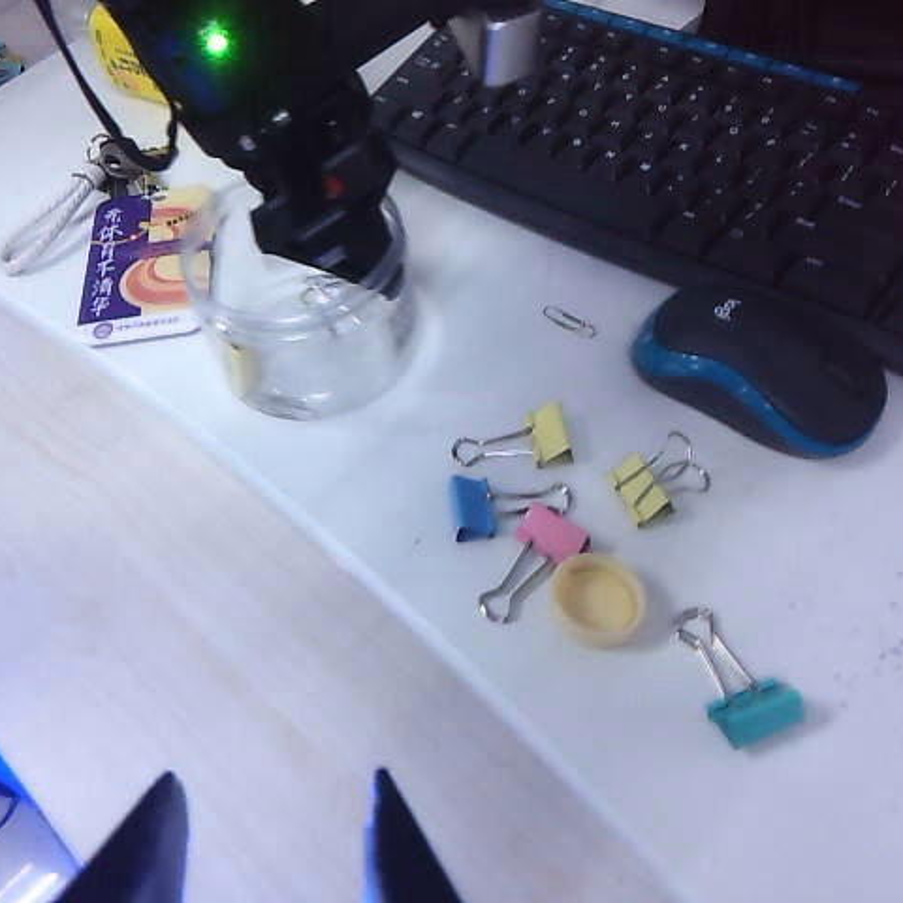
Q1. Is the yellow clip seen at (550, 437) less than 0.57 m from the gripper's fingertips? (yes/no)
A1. Yes.

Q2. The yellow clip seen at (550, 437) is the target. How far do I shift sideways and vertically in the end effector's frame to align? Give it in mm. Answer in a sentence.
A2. The sideways and vertical offset from the gripper's axis to the yellow clip seen at (550, 437) is 82 mm right and 101 mm down.

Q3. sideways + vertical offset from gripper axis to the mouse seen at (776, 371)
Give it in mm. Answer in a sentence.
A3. To center the mouse seen at (776, 371) on the tool axis, the gripper moves 162 mm right and 65 mm down.

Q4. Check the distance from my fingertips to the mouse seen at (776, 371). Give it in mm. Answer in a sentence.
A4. Measured at the fingertips, my distance to the mouse seen at (776, 371) is 295 mm.

